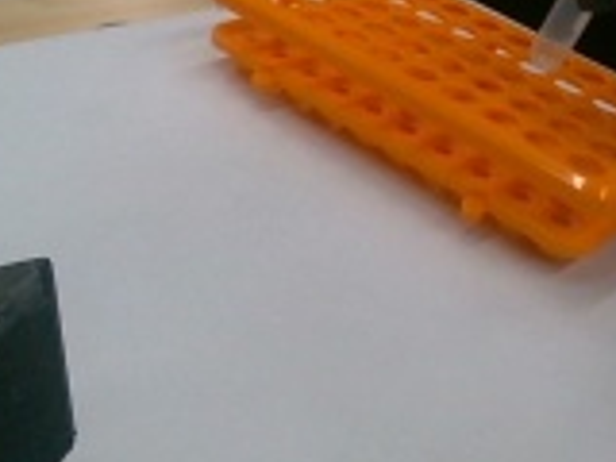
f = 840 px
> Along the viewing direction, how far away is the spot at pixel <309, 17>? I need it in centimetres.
42.9 cm
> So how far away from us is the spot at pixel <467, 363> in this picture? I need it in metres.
0.307 m
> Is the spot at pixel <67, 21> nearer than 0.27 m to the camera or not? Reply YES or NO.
NO
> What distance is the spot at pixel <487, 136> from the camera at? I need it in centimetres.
35.7 cm
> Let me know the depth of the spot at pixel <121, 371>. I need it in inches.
11.0 in
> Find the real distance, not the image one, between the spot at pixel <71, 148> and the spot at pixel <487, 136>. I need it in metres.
0.183 m
